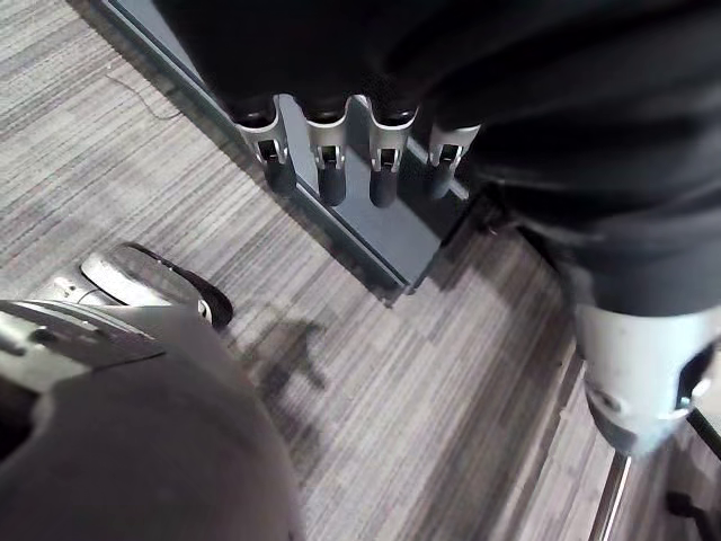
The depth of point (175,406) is 15 cm.
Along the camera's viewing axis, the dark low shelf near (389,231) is 54 cm out.
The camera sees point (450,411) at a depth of 69 cm.
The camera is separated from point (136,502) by 10 cm.
